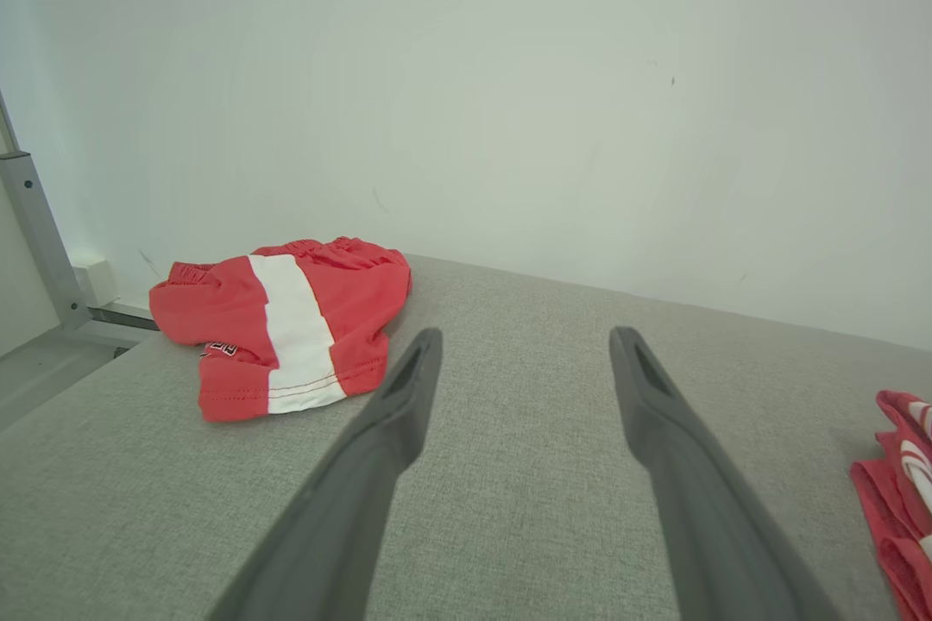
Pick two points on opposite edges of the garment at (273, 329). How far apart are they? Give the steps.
Real size ≈ 16.0 cm
Endpoints: (190, 344), (402, 307)
Size in the image = √((402 - 190)² + (344 - 307)²) = 215 px
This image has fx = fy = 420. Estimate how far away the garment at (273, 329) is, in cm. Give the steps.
Depth = focal length · real size / size in the image = 420 · 16.0 / 215 = 31.3 cm
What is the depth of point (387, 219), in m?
0.66
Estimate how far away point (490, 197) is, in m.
0.62
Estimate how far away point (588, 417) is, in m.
0.28
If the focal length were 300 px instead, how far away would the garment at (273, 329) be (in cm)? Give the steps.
Depth = focal length · real size / size in the image = 300 · 16.0 / 215 = 22.3 cm
